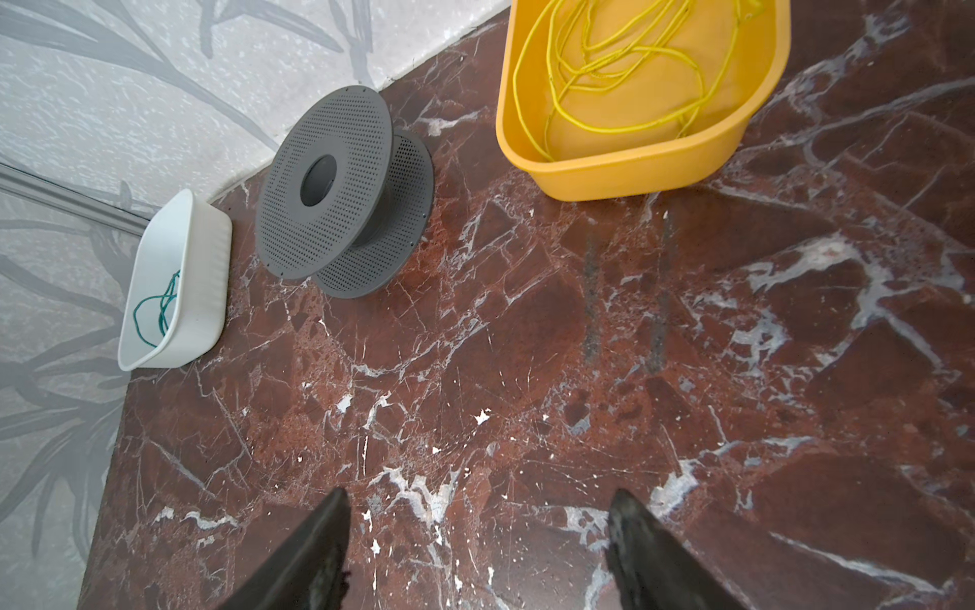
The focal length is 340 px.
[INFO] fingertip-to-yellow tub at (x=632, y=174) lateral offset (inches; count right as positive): 4
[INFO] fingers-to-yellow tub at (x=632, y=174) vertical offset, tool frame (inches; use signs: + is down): -2
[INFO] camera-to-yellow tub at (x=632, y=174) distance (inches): 9
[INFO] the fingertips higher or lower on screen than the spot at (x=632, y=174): lower
